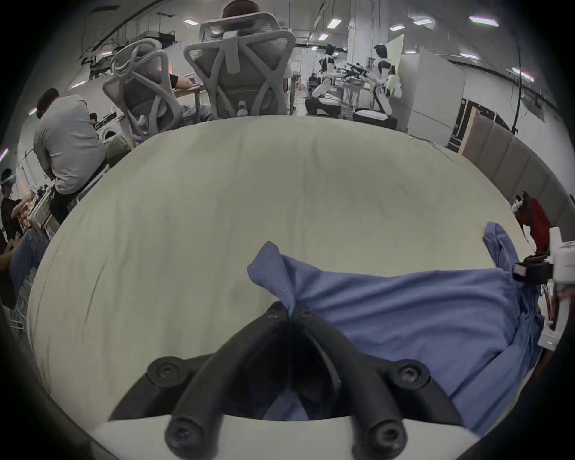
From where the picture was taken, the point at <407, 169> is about 358 mm away.
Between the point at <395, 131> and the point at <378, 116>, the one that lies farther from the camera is the point at <378, 116>.
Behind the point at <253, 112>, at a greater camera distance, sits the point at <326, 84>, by 1651 mm.
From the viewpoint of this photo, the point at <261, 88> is 668 mm away.
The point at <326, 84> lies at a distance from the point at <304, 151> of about 3371 mm.
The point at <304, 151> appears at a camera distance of 379 mm.
